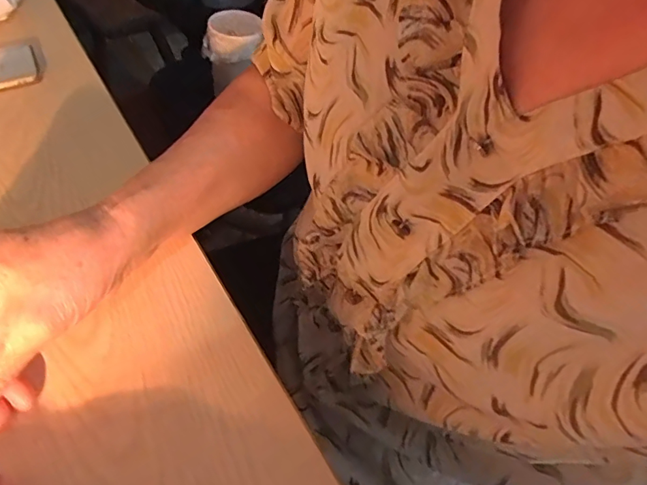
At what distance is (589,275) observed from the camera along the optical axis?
7.17 inches

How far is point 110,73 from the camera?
126.5cm

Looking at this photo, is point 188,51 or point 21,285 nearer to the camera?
point 21,285

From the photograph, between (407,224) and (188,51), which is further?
(188,51)

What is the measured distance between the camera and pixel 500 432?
9.57 inches

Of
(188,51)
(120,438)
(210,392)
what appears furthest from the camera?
(188,51)

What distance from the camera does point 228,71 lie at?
776 millimetres

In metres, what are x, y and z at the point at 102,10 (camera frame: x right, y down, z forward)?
(-0.558, -0.586, 1.149)

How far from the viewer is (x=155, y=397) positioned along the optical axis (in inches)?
10.48

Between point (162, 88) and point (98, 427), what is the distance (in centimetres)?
80.1

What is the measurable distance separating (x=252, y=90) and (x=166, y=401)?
9.27 inches

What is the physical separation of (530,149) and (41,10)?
0.634m

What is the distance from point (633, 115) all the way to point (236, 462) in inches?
9.21

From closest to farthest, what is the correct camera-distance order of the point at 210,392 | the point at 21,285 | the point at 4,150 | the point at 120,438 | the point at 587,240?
the point at 587,240, the point at 21,285, the point at 120,438, the point at 210,392, the point at 4,150

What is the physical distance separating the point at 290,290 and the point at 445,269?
227 millimetres

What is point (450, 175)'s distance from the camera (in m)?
0.230

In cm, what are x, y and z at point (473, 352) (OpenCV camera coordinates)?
(6.6, 4.9, 22.2)

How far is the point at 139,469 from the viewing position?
23.7cm

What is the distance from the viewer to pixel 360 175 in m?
0.271

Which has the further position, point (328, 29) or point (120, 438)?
point (328, 29)

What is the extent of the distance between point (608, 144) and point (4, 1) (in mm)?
658

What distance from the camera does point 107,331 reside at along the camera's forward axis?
0.290m

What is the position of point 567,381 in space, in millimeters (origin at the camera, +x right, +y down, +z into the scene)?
(96, 55, 202)
